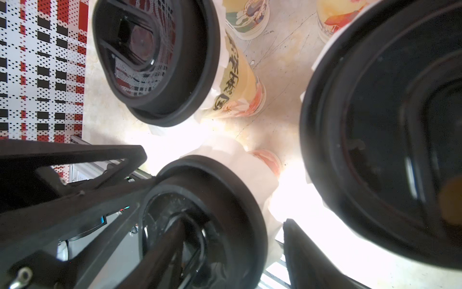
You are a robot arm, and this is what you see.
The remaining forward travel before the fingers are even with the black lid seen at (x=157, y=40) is 3.0 centimeters.
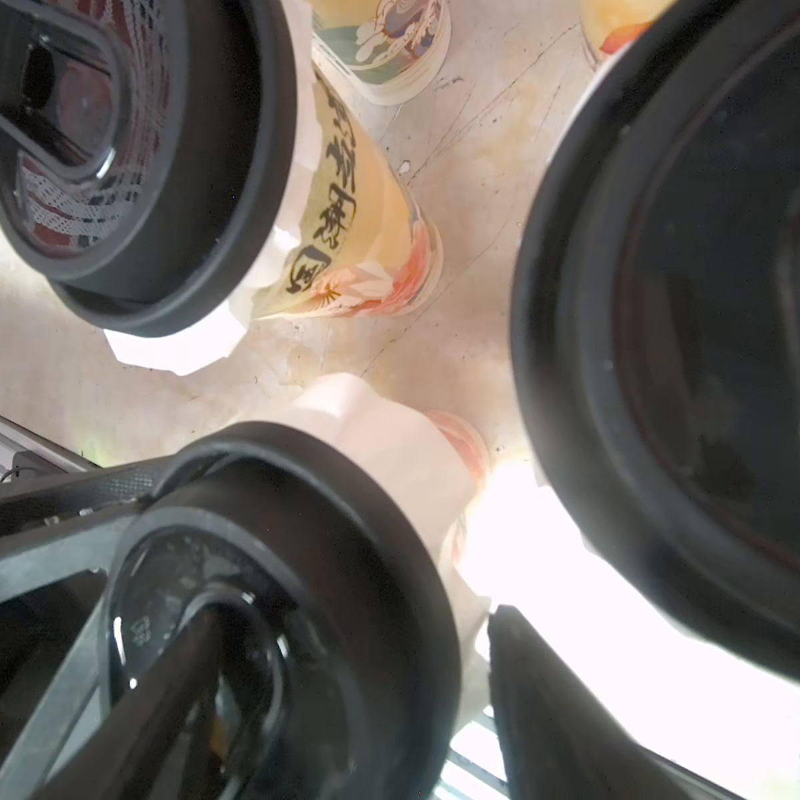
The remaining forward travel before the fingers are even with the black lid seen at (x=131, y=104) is 2.7 centimeters.
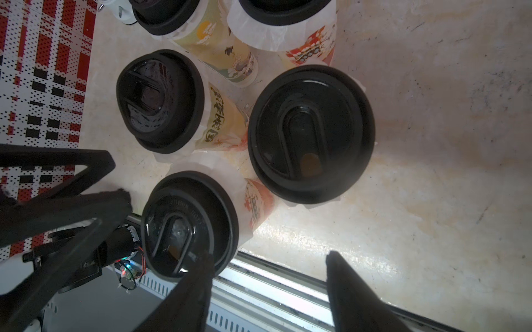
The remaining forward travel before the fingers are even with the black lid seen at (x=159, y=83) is 11.1 centimeters.
